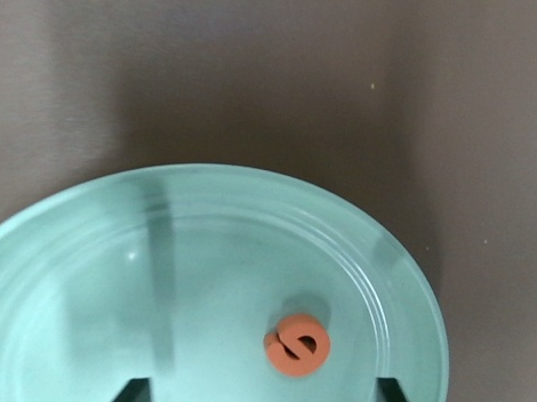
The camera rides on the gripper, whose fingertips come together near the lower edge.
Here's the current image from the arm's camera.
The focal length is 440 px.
The hand-frame displacement from the fingertips to the green plate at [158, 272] is 4 centimeters to the left, 5 centimeters up and 0 centimeters back.
